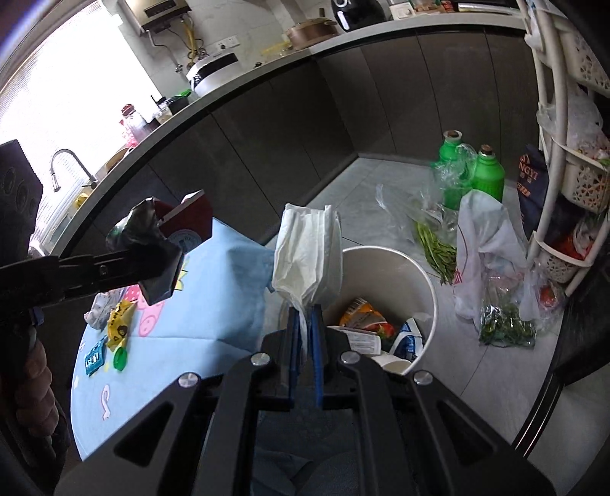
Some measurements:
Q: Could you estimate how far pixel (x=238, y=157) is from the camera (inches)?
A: 38.7 inches
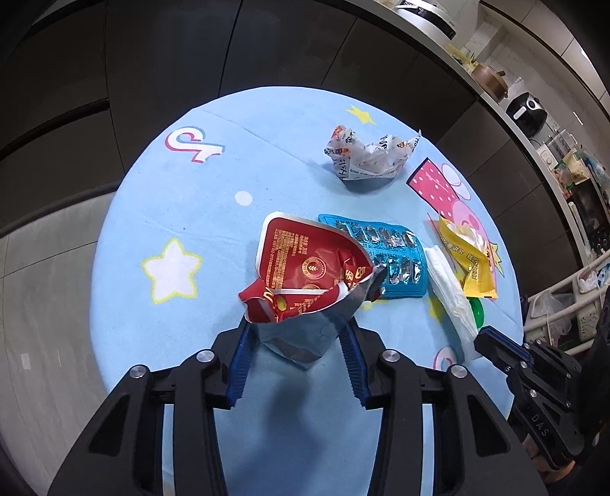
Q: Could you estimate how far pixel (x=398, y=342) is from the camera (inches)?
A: 6.3 inches
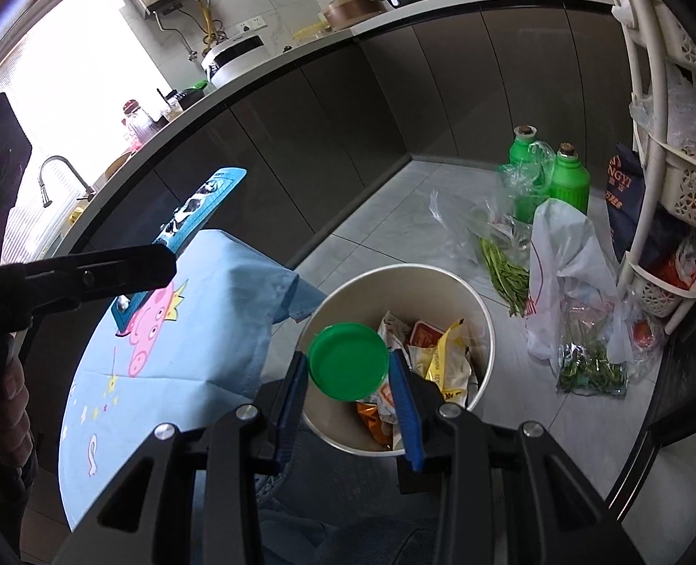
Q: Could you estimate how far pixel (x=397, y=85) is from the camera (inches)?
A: 41.7 inches
